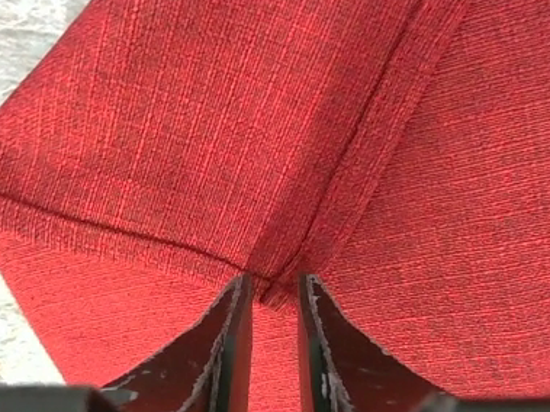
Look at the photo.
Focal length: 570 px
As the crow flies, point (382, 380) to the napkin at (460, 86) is 0.076 m.
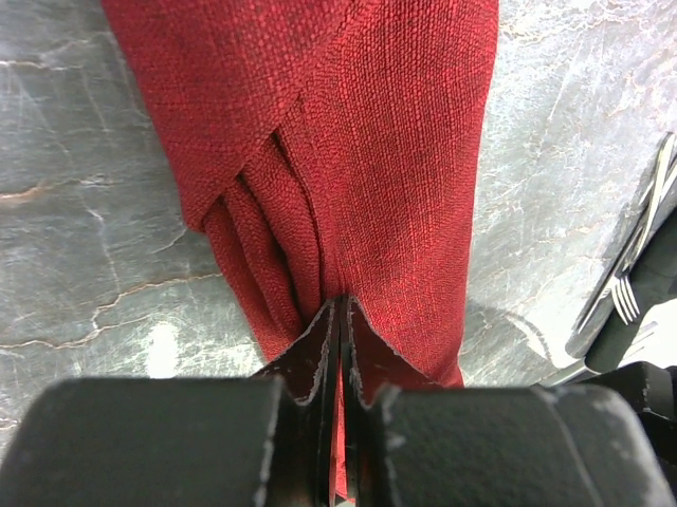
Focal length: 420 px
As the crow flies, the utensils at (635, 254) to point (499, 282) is 0.216 m.
